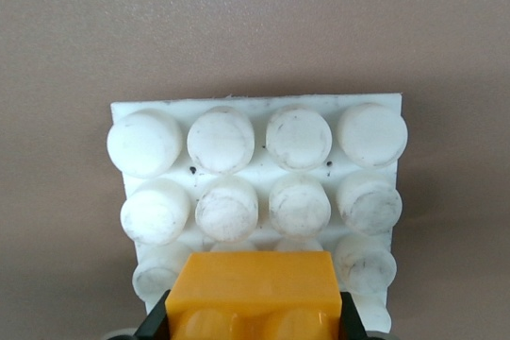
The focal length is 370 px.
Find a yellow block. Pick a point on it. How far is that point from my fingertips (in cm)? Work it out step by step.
Where the fingertips would meet: pixel (258, 308), depth ≈ 16.4 cm
Yellow block: pixel (257, 310), depth ≈ 12.5 cm
Ahead = object depth - fingertip depth = 12.5 - 16.4 = -3.9 cm
Right of the fingertips ≈ 0.2 cm
Down from the fingertips ≈ -1.4 cm
Straight-line distance = sqrt(ahead^2 + right^2 + down^2) = sqrt((-3.9)^2 + 0.2^2 + (-1.4)^2) = 4.1 cm
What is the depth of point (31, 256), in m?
0.184
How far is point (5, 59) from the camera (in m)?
0.154
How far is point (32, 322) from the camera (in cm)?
19.5
